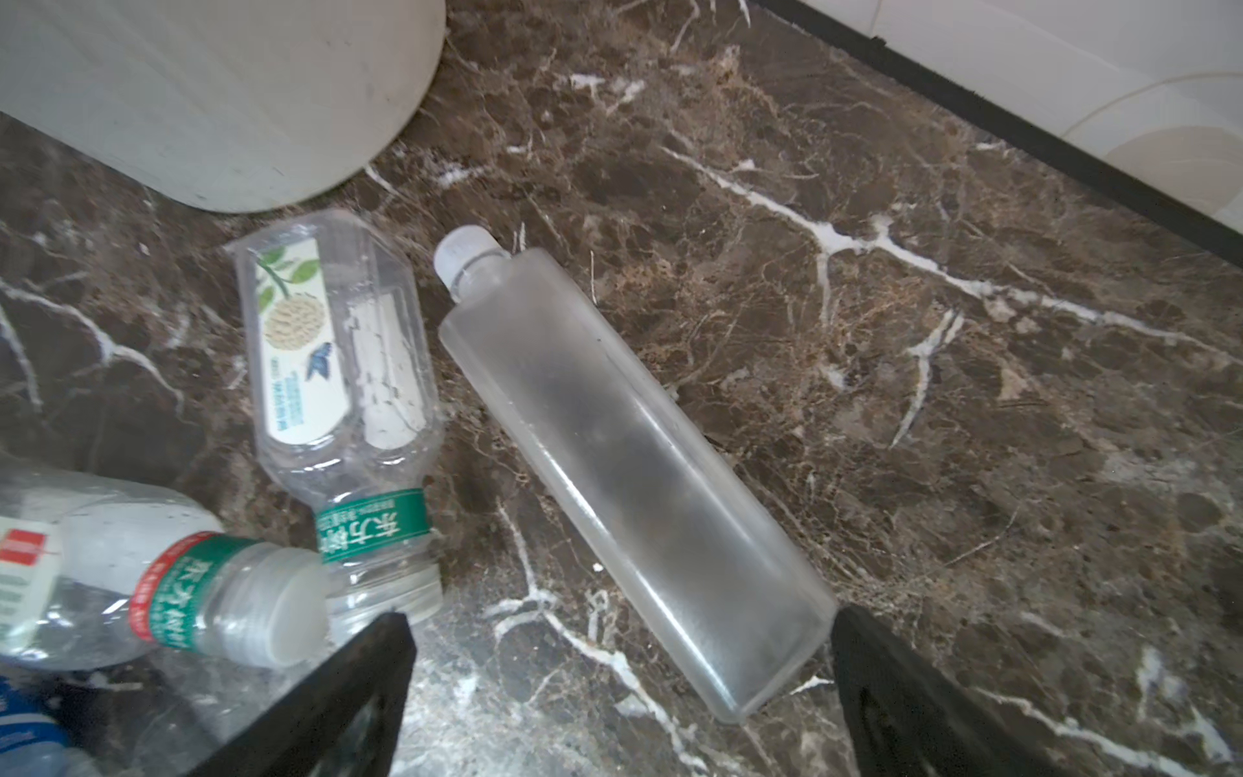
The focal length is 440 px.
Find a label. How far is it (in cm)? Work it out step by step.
Position in the image: (360, 527)
Edge pixels: (364, 499), (379, 548)
Apparent span = √((379 - 364)² + (548 - 499)²) = 51 px
Real span ≈ 1.8 cm
Distance = focal length × real span / apparent span = 440 × 1.8 / 51 = 15.5 cm
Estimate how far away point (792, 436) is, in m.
0.205
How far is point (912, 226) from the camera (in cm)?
22.0
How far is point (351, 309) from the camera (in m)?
0.172
